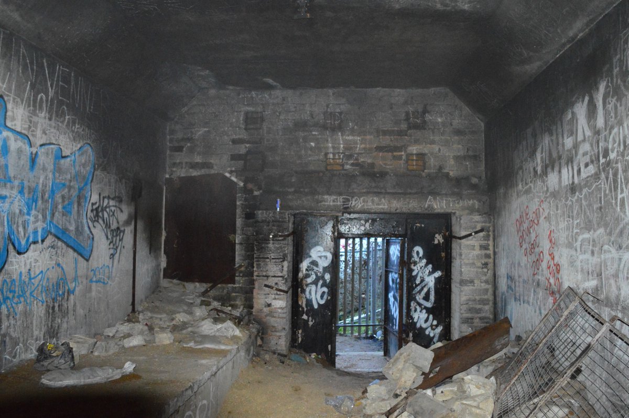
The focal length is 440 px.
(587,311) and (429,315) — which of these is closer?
(587,311)

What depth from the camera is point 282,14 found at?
4.34m

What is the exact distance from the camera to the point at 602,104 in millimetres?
3344

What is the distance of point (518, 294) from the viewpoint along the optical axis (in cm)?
518

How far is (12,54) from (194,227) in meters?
3.48

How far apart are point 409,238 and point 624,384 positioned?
3.76 m

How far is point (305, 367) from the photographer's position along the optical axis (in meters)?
6.12

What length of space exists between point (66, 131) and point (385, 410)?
4.02 m

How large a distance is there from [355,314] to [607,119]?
7958mm

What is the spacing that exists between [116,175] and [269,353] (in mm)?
3129

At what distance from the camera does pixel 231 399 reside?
4.49m

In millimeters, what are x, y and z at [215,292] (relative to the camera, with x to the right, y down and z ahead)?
(-1452, 1228, 6441)

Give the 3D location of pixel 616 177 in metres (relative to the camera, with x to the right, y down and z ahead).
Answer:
(2.18, -0.22, 3.16)

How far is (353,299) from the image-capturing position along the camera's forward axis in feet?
31.0

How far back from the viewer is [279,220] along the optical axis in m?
6.35

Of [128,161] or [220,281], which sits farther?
[220,281]

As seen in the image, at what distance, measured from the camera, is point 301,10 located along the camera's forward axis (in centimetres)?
425

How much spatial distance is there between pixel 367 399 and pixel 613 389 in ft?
7.53

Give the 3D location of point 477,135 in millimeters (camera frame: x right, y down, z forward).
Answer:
(2367, -1067, 6355)

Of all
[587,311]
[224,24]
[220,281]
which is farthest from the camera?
[220,281]

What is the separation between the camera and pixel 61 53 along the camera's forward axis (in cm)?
401

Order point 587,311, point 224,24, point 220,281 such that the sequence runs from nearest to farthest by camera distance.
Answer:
point 587,311
point 224,24
point 220,281

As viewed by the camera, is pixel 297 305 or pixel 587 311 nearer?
pixel 587 311
